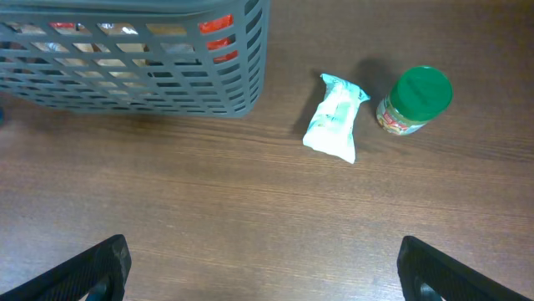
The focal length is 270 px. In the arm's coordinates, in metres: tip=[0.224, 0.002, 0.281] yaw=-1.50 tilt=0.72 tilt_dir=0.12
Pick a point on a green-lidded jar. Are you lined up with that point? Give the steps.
Green-lidded jar: pixel (418, 99)
Spot straight below the gripper: (274, 235)
Gap right in the picture ≈ 0.178 m
Gap up in the picture ≈ 0.160 m
Picture right, in the arm's axes = (cos(yaw), sin(yaw)) = (cos(-1.50), sin(-1.50)) = (0.071, -0.997)
Picture up, in the arm's axes = (-sin(yaw), cos(yaw)) = (0.997, 0.071)
Move = gap right · picture right + gap up · picture up = 0.178 · (0.071, -0.997) + 0.160 · (0.997, 0.071) = (0.172, -0.166) m
Goal = tip + move = (0.224, 0.002) + (0.172, -0.166) = (0.396, -0.164) m
Distance to move = √(0.172² + (-0.166)²) = 0.239 m
Lined up (within 0.02 m)? 0.239 ≥ 0.02, so no
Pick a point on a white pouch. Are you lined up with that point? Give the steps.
White pouch: pixel (329, 138)
Spot straight below the gripper: (274, 235)
Gap right in the picture ≈ 0.076 m
Gap up in the picture ≈ 0.127 m
Picture right, in the arm's axes = (cos(yaw), sin(yaw)) = (cos(-1.50), sin(-1.50)) = (0.071, -0.997)
Picture up, in the arm's axes = (-sin(yaw), cos(yaw)) = (0.997, 0.071)
Move = gap right · picture right + gap up · picture up = 0.076 · (0.071, -0.997) + 0.127 · (0.997, 0.071) = (0.132, -0.067) m
Goal = tip + move = (0.224, 0.002) + (0.132, -0.067) = (0.356, -0.065) m
Distance to move = √(0.132² + (-0.067)²) = 0.148 m
Lined up (within 0.02 m)? 0.148 ≥ 0.02, so no
